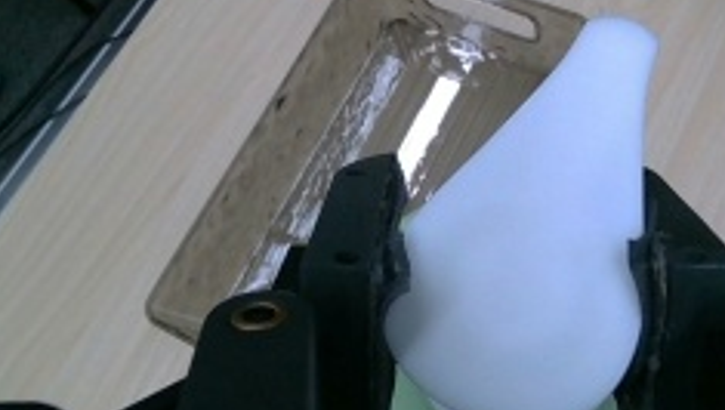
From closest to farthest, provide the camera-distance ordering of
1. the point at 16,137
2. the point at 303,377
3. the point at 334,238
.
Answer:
the point at 303,377, the point at 334,238, the point at 16,137

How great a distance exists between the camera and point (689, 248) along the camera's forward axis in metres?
0.079

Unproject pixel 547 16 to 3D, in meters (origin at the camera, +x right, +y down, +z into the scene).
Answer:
(0.110, -0.111, 0.381)

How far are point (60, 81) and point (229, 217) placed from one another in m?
1.097

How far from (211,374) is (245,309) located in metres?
0.011

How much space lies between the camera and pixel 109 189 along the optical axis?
0.505 metres

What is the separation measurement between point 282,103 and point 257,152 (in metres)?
0.033

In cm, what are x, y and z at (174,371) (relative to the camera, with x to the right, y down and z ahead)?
(-11.9, 10.7, 44.8)

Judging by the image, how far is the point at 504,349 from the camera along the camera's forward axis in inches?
3.44

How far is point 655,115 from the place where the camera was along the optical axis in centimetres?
41.5

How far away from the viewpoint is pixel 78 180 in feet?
1.688

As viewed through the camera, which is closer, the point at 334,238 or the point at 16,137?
the point at 334,238

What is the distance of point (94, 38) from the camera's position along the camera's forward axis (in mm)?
1367

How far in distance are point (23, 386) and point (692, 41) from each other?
19.81 inches

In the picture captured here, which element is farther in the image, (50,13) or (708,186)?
(50,13)

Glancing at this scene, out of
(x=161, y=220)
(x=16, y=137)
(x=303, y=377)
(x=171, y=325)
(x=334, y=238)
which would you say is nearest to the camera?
(x=303, y=377)

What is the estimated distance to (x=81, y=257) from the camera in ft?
1.615

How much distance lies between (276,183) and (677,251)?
379 mm

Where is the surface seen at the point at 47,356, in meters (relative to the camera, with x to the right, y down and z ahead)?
(-0.209, 0.101, 0.475)

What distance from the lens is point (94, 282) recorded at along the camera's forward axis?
1.588 feet

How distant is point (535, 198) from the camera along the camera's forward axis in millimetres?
95

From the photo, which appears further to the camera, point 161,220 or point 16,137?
point 16,137

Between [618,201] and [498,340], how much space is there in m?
0.026
